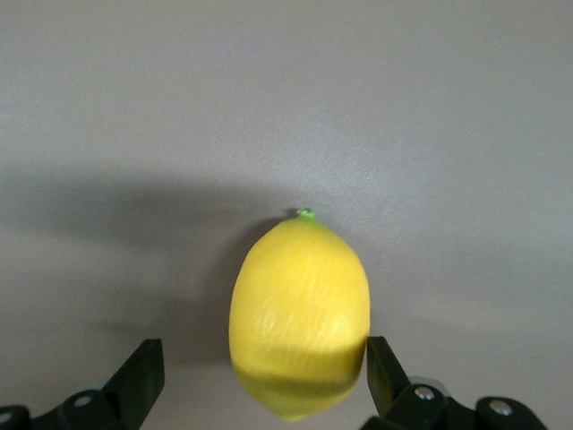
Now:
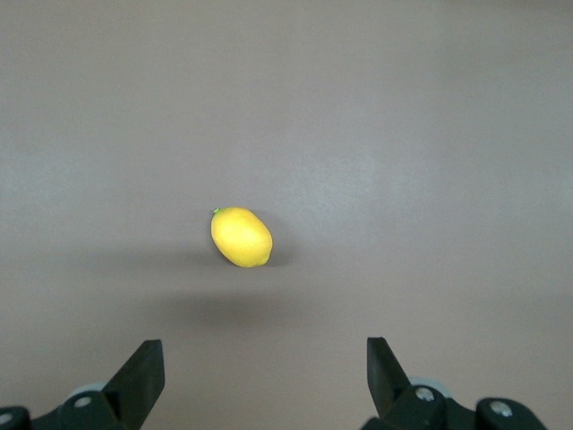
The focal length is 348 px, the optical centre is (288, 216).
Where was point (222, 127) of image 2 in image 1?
[283, 75]
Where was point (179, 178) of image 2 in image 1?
[157, 183]
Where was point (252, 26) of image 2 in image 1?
out of view
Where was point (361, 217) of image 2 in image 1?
[552, 330]
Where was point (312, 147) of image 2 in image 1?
[479, 160]
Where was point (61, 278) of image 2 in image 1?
out of view
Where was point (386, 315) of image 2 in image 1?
out of view
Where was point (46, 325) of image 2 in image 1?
out of view
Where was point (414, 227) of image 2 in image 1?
out of view
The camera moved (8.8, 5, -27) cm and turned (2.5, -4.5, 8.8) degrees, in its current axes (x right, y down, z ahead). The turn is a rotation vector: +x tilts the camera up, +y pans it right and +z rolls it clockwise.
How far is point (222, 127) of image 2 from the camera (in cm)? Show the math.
In image 1: (283, 75)
Lens distortion: small
Without the rotation = (283, 75) rotated by (-2.5, 4.5, -8.8) degrees = (290, 93)
Shift in x = 290 − 222 = 68 px
Pixels from centre = 290 − 288 = 2 px
Depth = (focal length × move right − pixels from centre × move ahead) / shift = (348 × 8.8 − 2 × (-27)) / 68 = (3062.4 − (-54)) / 68 = 3116.4 / 68 = 45.8 cm
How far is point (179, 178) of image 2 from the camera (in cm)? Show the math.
In image 1: (157, 183)
Lens distortion: small
Without the rotation = (157, 183) rotated by (-2.5, 4.5, -8.8) degrees = (185, 217)
Shift in y = 217 − 178 = 39 px
Pixels from centre = 217 − 216 = 1 px
Depth = (focal length × move down − pixels from centre × move ahead) / shift = (348 × 5 − 1 × (-27)) / 39 = (1740 − (-27)) / 39 = 1767 / 39 = 45.3 cm
